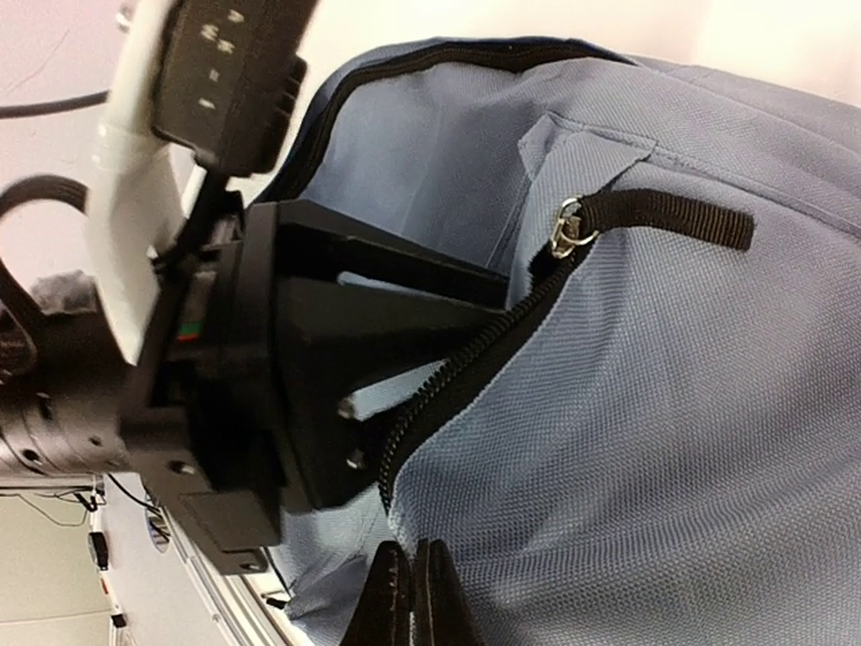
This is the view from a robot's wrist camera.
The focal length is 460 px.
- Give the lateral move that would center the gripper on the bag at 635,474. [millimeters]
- Roughly 52 mm to the right for the bag at 635,474.
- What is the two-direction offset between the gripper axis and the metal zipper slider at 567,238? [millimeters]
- To center the metal zipper slider at 567,238 on the tool axis, the gripper moves 37 mm to the right and 55 mm up.
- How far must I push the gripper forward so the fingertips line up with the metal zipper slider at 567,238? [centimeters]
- Roughly 5.6 cm ahead of the tips.
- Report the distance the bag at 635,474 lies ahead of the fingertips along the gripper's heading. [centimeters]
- Roughly 1.5 cm ahead of the tips.
